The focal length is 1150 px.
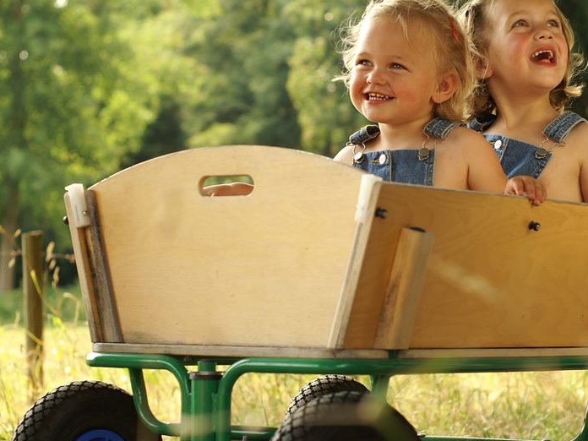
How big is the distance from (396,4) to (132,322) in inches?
43.8

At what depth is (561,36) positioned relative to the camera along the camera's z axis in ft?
11.8

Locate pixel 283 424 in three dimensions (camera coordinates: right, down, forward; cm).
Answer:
(-2, 41, 232)

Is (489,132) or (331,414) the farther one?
(489,132)

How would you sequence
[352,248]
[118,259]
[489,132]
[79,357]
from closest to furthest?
[352,248] → [118,259] → [489,132] → [79,357]

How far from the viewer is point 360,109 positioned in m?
3.14

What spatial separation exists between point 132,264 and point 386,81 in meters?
0.85

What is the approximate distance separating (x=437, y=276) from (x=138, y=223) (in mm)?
709

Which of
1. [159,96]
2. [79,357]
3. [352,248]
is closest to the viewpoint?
[352,248]

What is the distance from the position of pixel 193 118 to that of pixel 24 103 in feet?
34.1

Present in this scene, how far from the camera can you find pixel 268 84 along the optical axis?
28974 mm

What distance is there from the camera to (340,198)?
235cm

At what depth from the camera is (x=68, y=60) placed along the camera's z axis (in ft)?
67.7

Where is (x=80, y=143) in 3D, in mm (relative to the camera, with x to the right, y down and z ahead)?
(-3949, -1432, 21276)

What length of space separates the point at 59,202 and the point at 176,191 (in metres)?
19.5

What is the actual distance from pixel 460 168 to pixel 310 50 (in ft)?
72.9

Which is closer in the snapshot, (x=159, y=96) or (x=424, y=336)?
(x=424, y=336)

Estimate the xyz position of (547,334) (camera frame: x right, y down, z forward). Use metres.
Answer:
(0.64, 0.29, 2.88)

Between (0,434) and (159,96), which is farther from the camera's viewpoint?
(159,96)

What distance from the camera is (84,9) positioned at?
21.7 metres

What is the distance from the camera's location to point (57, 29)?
2017 centimetres

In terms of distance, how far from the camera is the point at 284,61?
1167 inches

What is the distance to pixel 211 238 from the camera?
8.39 feet
